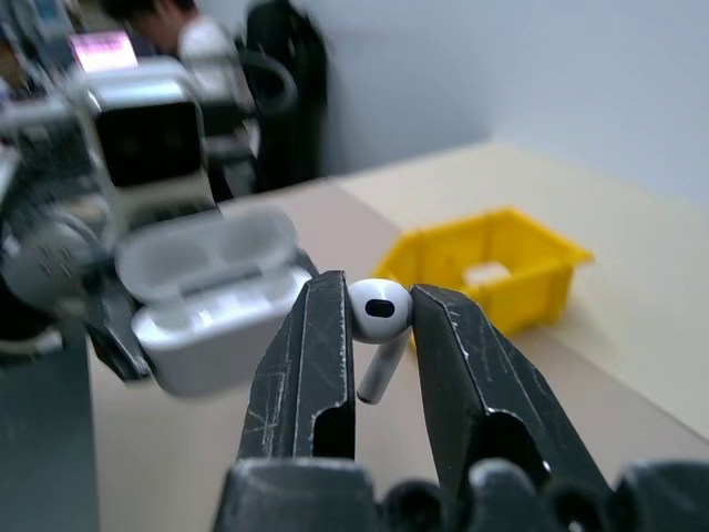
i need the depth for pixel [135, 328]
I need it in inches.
4.9 inches.
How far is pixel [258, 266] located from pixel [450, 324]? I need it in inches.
3.1 inches.
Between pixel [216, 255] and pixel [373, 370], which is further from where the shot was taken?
Pixel [216, 255].
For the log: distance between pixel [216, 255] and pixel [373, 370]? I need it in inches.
2.5 inches.
